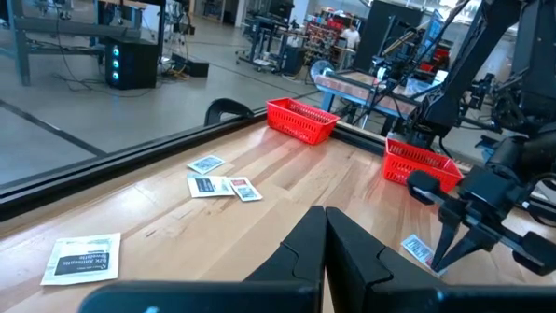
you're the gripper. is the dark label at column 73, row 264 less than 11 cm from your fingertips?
No
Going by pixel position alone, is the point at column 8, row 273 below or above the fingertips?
Below
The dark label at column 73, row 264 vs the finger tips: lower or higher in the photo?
Lower
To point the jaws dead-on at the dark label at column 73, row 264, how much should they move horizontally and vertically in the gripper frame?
Left by 20.2 cm / down by 10.4 cm
